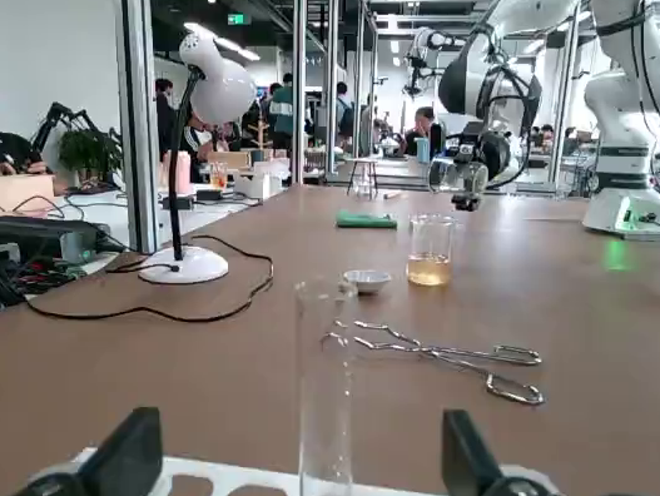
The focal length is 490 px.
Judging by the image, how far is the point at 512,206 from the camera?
1.616m

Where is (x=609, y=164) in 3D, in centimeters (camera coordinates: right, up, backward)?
(68.3, 20.4, -118.4)

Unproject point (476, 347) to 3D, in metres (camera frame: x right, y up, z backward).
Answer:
(0.160, -0.109, -0.529)

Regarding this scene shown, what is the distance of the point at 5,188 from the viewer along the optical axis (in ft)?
4.098

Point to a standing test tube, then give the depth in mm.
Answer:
(324, 403), 150 mm

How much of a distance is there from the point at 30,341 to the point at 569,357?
57.4cm

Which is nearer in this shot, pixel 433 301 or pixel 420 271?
pixel 433 301

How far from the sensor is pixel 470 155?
0.852 metres

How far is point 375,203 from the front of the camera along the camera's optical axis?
1573 millimetres

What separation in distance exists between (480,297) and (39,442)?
0.556 m

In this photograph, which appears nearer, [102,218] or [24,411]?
[24,411]

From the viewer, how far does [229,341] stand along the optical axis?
0.530 metres

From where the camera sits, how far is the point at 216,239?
100.2 centimetres

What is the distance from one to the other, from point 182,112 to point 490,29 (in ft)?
1.770

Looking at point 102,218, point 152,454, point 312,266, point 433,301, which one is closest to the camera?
point 152,454

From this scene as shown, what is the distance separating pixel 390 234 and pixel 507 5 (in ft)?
1.651

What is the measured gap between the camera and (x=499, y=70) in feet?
2.785

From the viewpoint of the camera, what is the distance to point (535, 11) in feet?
2.719
